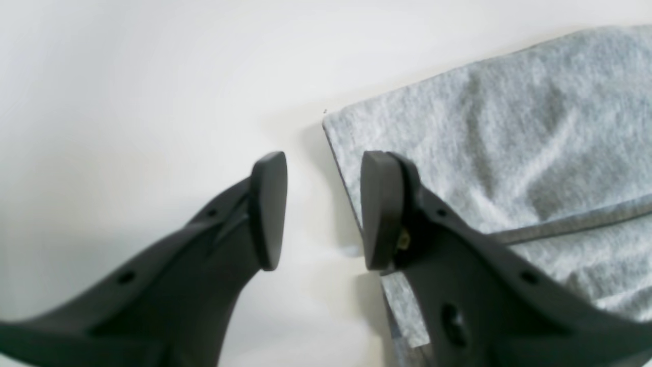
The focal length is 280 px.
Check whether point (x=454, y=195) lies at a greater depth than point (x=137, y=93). No.
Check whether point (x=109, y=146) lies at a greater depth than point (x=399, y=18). Yes.
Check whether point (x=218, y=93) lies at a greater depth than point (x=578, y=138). Yes.
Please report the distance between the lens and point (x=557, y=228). Approximately 6.4 inches.
